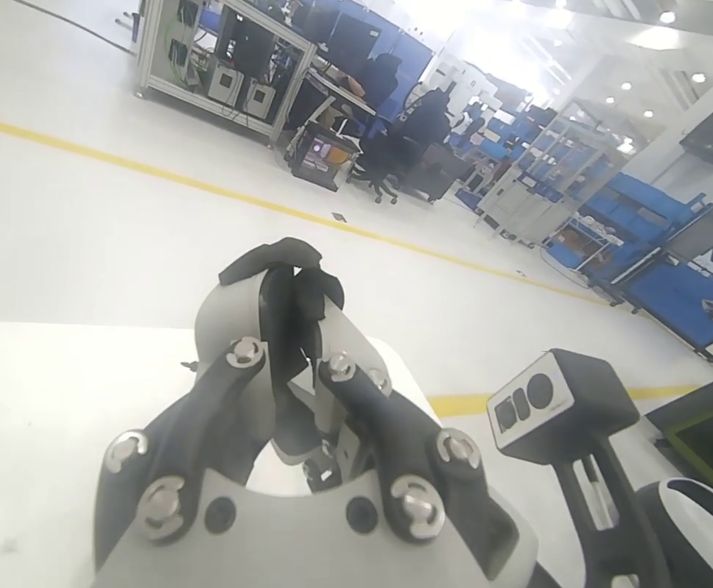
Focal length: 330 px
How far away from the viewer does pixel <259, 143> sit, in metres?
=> Approximately 2.965 m.
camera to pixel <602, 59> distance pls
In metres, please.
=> Its depth is about 7.415 m.
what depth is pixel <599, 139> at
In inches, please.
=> Pixel <599, 139> sits about 211.6 in away.
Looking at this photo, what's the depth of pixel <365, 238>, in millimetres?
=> Pixel <365, 238> sits about 2705 mm away.
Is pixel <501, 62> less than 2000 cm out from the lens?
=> yes
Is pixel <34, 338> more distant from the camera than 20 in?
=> no
